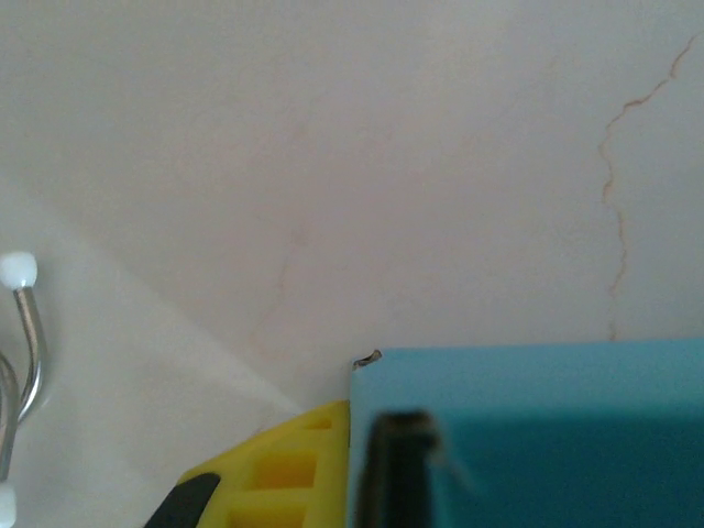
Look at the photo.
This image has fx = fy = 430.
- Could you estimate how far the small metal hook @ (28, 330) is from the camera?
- Roughly 14.5 cm from the viewpoint.
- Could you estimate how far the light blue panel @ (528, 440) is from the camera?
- Roughly 13.5 cm from the viewpoint.
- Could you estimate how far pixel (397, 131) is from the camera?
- Roughly 17.0 cm from the viewpoint.
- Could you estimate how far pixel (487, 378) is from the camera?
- Roughly 14.1 cm from the viewpoint.
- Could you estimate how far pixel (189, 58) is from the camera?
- Roughly 17.9 cm from the viewpoint.
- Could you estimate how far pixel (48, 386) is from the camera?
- Roughly 14.3 cm from the viewpoint.
